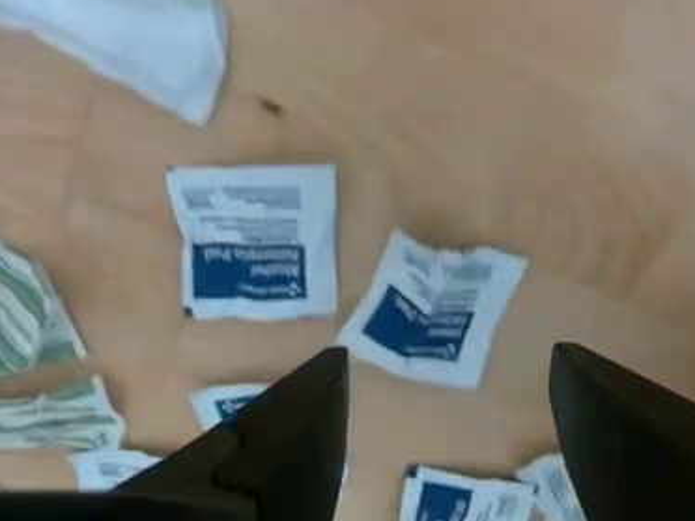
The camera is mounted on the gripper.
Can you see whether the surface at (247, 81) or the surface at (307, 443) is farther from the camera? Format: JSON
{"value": "surface at (247, 81)"}
